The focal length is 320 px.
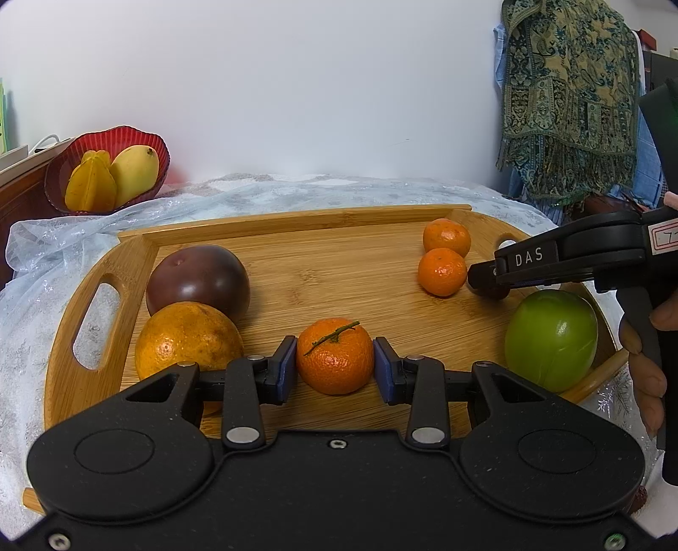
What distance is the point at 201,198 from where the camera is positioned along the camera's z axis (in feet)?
1.252

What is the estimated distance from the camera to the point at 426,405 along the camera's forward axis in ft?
0.238

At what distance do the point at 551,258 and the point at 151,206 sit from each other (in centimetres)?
40.5

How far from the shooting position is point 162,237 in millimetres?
265

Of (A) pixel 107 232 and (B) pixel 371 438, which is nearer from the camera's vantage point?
(B) pixel 371 438

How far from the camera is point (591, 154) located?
57.4 cm

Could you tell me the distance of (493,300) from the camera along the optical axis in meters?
0.228

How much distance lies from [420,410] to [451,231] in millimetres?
206

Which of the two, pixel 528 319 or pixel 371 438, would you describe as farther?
pixel 528 319

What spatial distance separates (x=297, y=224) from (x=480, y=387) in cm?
24.7

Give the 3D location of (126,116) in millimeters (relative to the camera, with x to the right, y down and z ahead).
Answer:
(-412, -292, 462)

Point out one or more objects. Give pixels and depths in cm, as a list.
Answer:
- stemmed mandarin (334, 356): 14.1 cm
- wooden tray (340, 221): 31.2 cm
- green fruit (551, 339): 13.0 cm
- large orange (185, 339): 11.7 cm
- dark purple fruit (198, 280): 16.1 cm

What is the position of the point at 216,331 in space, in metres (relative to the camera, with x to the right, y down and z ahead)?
(-0.052, 0.028, 0.126)

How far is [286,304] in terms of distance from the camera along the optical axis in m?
0.214

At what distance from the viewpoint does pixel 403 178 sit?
2.131 ft

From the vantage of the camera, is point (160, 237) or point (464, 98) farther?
point (464, 98)

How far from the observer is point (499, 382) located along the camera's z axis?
85 mm

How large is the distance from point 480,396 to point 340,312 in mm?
138
